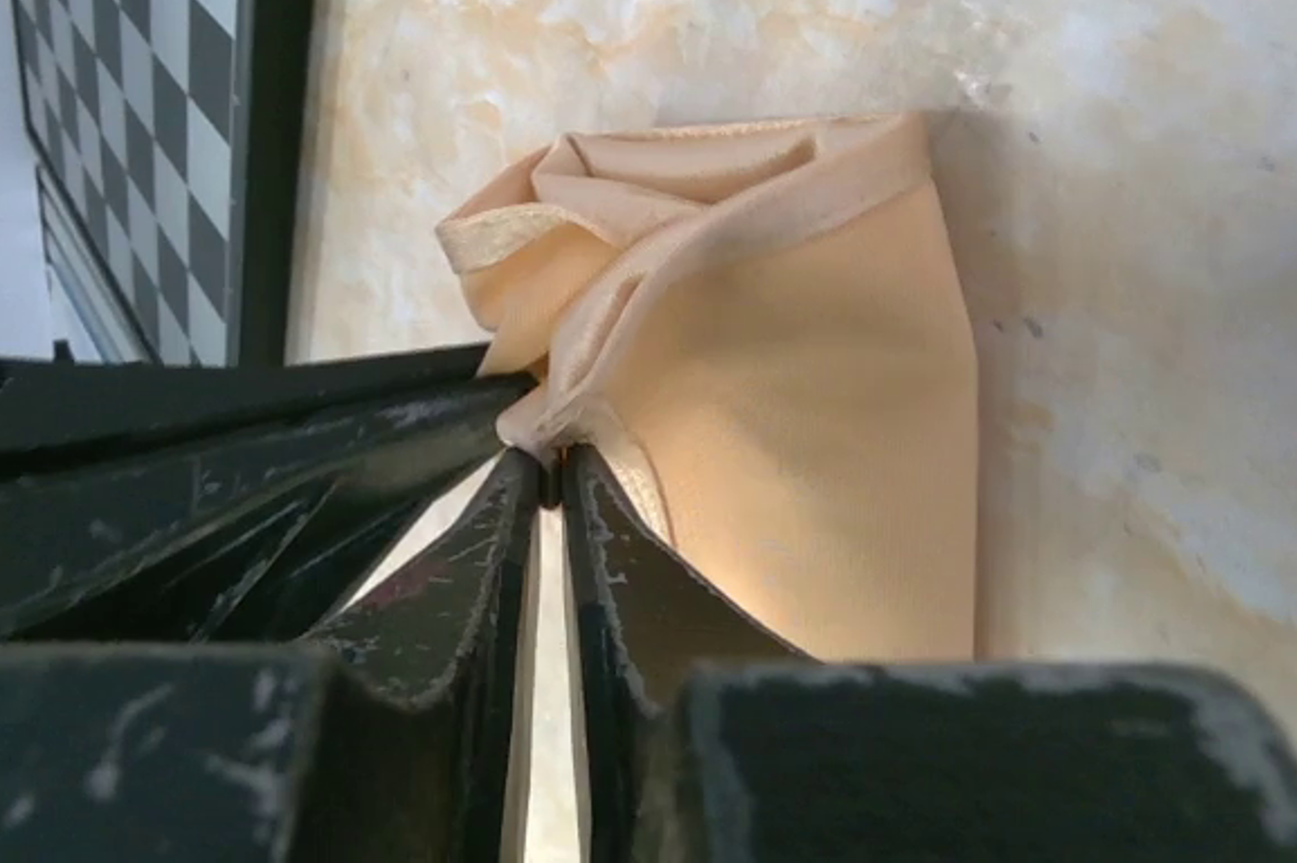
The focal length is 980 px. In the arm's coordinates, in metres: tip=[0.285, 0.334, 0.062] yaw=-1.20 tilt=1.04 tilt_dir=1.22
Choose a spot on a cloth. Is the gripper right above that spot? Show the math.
Cloth: pixel (706, 268)
Spot straight below the gripper: (552, 464)
Gap right in the picture ~ 0.020 m
Gap up in the picture ~ 0.033 m
Picture right, in the arm's axes = (cos(yaw), sin(yaw)) = (cos(-1.20), sin(-1.20)) = (0.362, -0.932)
Picture up, in the arm's axes = (-sin(yaw), cos(yaw)) = (0.932, 0.362)
Move = gap right * picture right + gap up * picture up = 0.020 * (0.362, -0.932) + 0.033 * (0.932, 0.362) = (0.038, -0.007) m
Target = tip + move = (0.285, 0.334) + (0.038, -0.007) = (0.323, 0.327) m
Length of the move = sqrt(0.038**2 + (-0.007)**2) = 0.039 m
Lined up (within 0.02 m)? 0.039 >= 0.02, so no
